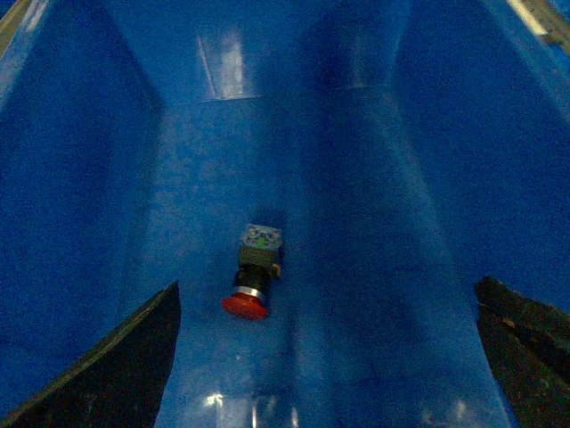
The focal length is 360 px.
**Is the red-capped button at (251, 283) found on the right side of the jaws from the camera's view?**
No

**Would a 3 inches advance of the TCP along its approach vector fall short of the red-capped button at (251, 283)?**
Yes

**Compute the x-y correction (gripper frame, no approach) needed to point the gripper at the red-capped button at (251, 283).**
1.6 inches left, 4.8 inches down

